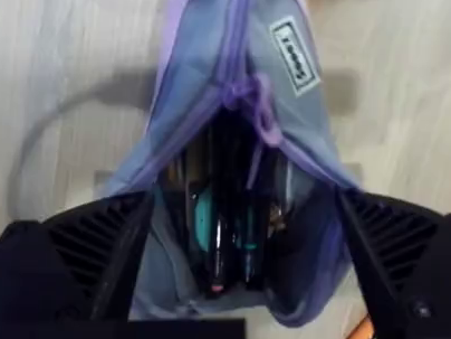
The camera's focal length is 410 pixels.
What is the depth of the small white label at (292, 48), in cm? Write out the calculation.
Real size ≈ 3.7 cm
Endpoints: (281, 20), (308, 89)
Size in pixels = √((308 − 281)² + (89 − 20)²) = 74 px
Depth = focal length × real size / size in pixels = 410 × 3.7 / 74 = 20.5 cm
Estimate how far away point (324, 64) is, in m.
0.27
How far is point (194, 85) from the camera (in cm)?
21.1
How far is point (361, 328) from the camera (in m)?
0.31
